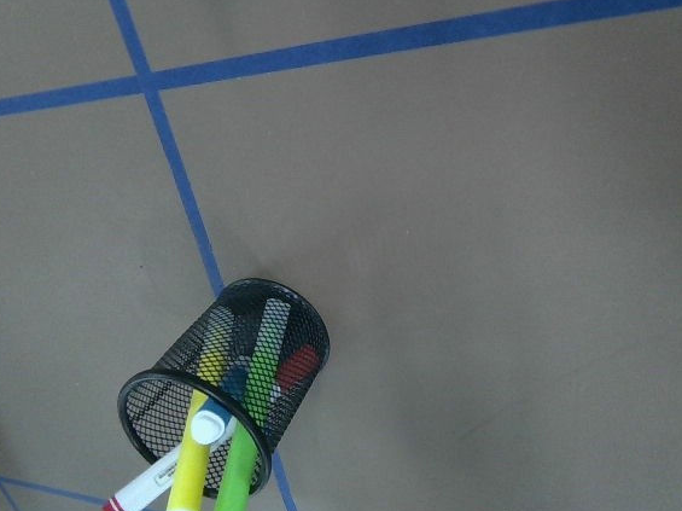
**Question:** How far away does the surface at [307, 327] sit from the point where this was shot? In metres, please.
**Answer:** 0.335

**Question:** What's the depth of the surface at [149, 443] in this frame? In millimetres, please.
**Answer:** 316

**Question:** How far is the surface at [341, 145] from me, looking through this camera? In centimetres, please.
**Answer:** 28.4

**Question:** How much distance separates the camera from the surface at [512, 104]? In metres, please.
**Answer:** 0.247

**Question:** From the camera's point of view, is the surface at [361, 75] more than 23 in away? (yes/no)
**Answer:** no

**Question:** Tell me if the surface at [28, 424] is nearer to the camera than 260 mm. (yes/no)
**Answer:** no

